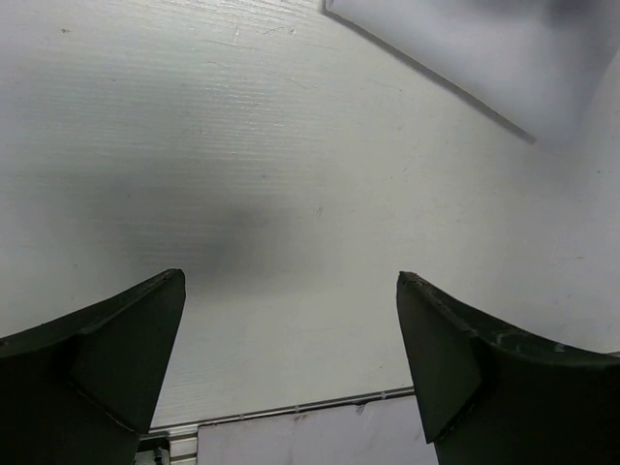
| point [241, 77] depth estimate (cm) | 21.0 |
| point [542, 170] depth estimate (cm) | 31.3 |
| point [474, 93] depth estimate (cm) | 25.9 |
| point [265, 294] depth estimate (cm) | 28.6 |
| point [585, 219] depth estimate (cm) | 36.1 |
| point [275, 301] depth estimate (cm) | 29.3 |
